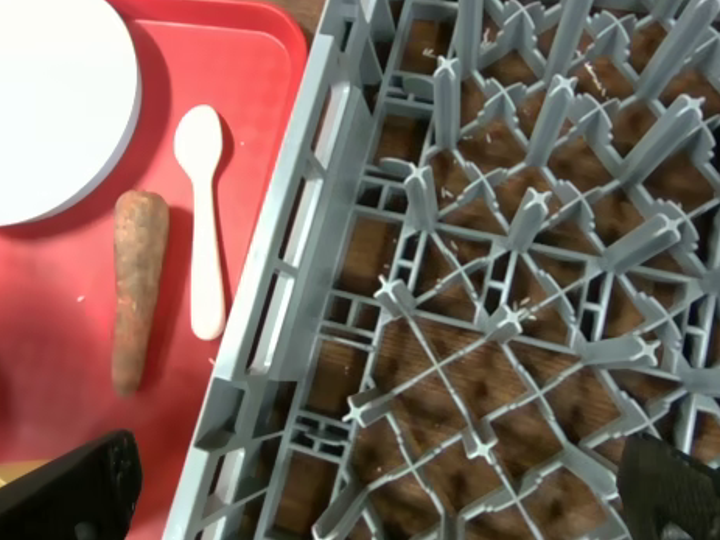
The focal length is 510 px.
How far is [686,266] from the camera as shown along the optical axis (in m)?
0.264

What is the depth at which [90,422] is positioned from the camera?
32.2 centimetres

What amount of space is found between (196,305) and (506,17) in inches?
10.27

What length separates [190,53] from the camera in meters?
0.361

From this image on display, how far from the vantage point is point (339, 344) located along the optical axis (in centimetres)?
29.8

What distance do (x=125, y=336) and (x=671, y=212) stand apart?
318 mm

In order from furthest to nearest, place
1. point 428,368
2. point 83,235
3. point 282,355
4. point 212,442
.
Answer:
1. point 83,235
2. point 428,368
3. point 282,355
4. point 212,442

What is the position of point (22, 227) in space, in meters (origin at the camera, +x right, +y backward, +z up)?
(-0.235, -0.359, 0.029)

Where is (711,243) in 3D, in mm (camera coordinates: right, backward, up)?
(191, -265, 14)

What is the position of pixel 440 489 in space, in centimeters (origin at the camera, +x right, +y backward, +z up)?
(4.5, -27.4, -12.0)

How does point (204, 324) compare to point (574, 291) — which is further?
point (204, 324)

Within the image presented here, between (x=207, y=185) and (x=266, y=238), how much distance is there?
137 millimetres

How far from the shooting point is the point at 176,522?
201 millimetres

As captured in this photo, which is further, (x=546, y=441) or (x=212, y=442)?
(x=546, y=441)

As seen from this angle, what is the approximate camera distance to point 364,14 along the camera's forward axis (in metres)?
0.263

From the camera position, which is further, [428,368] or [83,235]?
[83,235]

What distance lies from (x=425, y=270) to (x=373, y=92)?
0.374 ft

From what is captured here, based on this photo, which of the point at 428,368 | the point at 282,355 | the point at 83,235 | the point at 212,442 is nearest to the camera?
the point at 212,442

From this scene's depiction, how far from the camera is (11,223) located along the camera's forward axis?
34.9 centimetres

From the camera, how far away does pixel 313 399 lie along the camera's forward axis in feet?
0.969

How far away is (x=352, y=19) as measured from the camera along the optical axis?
256 mm

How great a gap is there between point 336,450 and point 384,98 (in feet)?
0.688

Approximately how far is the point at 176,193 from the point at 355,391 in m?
0.177
